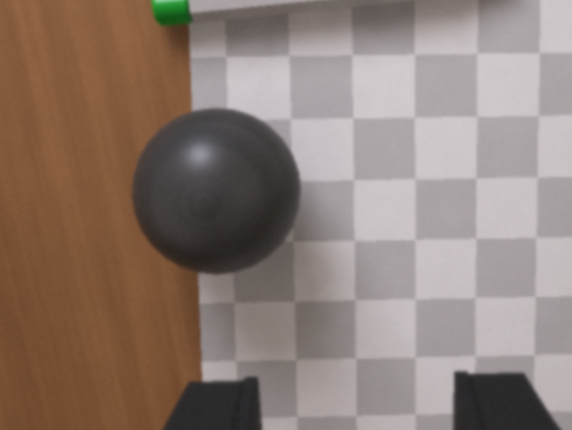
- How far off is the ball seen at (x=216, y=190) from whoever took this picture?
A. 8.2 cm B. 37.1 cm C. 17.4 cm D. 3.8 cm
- C. 17.4 cm
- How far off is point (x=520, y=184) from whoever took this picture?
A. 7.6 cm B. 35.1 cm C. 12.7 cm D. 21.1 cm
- D. 21.1 cm
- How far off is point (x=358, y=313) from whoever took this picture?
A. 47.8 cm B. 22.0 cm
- B. 22.0 cm
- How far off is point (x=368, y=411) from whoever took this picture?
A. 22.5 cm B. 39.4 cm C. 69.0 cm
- A. 22.5 cm
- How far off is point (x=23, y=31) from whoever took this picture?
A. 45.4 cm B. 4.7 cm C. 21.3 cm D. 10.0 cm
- C. 21.3 cm
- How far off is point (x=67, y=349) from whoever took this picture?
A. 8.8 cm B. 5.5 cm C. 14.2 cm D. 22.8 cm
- D. 22.8 cm
